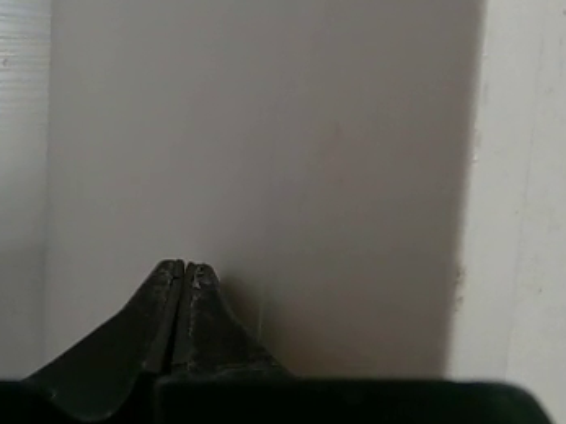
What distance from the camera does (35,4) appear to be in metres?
0.307

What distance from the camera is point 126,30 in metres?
0.218

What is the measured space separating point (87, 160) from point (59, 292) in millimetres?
79

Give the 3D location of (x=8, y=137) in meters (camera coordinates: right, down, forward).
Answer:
(-0.138, -0.038, 0.310)

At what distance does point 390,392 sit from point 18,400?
0.023m

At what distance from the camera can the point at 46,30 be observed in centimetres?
31.2

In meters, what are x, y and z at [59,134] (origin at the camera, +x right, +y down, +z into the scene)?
(-0.107, -0.037, 0.297)

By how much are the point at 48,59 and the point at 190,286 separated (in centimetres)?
23.3

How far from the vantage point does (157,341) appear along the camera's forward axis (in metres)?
0.095

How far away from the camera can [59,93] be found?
0.300 metres

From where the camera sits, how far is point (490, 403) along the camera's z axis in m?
0.036

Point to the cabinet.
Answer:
(269,101)

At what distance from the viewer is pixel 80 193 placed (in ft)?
0.876

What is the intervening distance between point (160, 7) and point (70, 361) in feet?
0.448

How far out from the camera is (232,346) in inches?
3.66
